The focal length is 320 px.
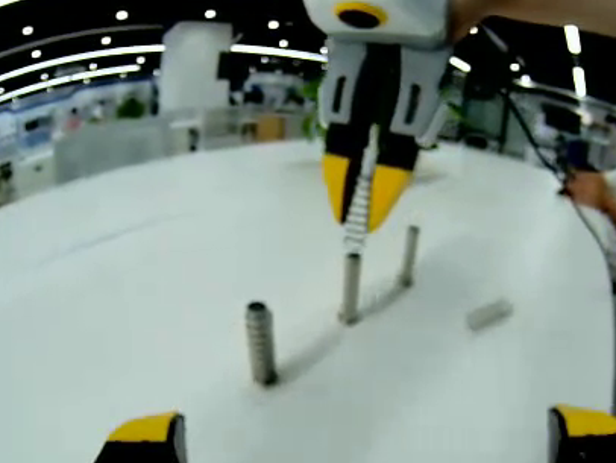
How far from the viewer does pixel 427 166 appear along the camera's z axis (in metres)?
0.93

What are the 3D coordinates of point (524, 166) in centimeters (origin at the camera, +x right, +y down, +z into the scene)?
(105.6, -35.8, 132.4)

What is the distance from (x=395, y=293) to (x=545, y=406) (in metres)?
0.17

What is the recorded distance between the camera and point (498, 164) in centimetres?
120.8

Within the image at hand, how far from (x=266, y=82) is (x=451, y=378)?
18.535 ft

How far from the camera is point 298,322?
24.6cm

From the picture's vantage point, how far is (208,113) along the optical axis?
3090 millimetres

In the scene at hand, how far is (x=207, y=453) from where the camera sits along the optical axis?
0.451 feet

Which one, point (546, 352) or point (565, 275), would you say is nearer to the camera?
point (546, 352)

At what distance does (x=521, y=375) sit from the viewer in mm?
176

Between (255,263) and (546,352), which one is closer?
(546,352)

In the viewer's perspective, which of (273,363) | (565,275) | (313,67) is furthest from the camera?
(313,67)

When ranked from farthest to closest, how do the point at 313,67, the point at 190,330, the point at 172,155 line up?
the point at 313,67, the point at 172,155, the point at 190,330

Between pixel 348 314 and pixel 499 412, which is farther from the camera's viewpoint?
pixel 348 314

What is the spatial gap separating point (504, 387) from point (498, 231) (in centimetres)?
34.0

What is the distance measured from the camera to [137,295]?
0.28 meters

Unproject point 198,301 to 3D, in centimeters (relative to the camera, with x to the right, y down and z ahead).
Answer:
(-9.9, 5.9, 27.0)

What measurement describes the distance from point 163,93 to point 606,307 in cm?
513.7

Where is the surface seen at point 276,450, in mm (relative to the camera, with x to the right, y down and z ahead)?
(-21, 114, 142)

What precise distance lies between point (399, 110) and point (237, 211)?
1.148ft

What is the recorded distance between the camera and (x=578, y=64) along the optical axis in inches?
128.03

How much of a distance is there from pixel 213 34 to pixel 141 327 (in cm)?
519.1

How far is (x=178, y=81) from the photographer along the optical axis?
417.8 cm
